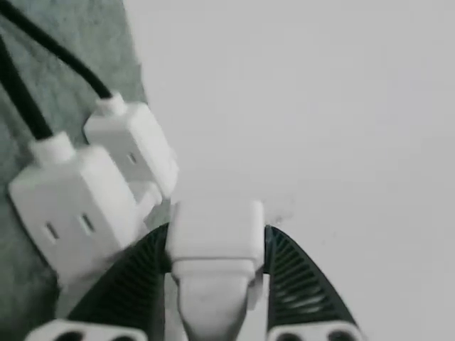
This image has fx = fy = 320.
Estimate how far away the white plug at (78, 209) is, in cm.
10.0
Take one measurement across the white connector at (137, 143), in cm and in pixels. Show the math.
Physical span ≈ 5.5 cm
Endpoints: (97, 102), (176, 182)
Span in pixels = sqrt((176 - 97)^2 + (182 - 102)^2) = 112 px
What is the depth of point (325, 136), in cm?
24.4
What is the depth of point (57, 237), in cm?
10.4
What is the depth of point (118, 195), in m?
0.104
